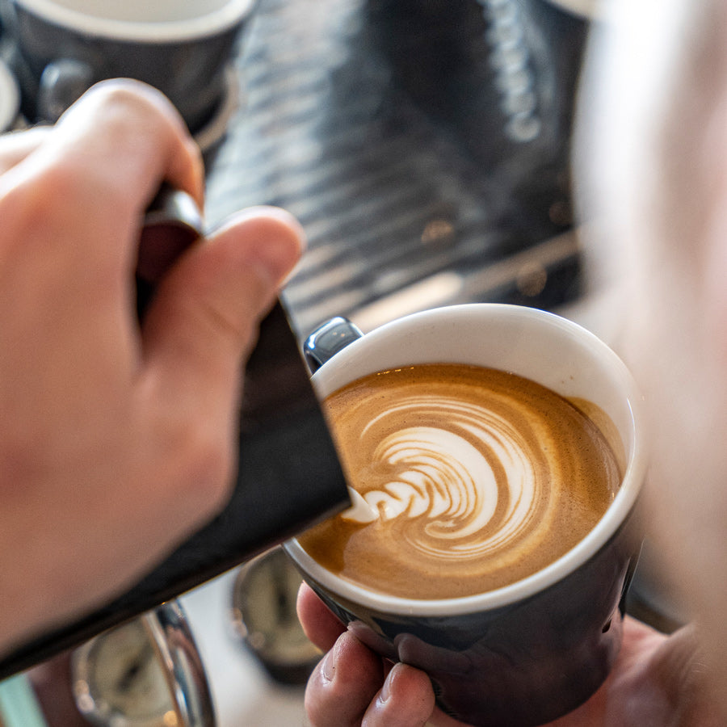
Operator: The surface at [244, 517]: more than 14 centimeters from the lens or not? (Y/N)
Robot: Y
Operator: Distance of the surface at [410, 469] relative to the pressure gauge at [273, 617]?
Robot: roughly 13.7 centimeters
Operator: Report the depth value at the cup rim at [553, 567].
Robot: roughly 28.6 centimeters
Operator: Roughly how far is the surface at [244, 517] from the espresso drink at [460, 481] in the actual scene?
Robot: roughly 9.0 centimeters
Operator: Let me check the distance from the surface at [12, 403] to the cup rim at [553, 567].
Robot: roughly 12.5 centimeters
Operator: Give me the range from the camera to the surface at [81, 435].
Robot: roughly 23.6 centimeters
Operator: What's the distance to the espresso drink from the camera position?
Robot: roughly 33.4 centimeters
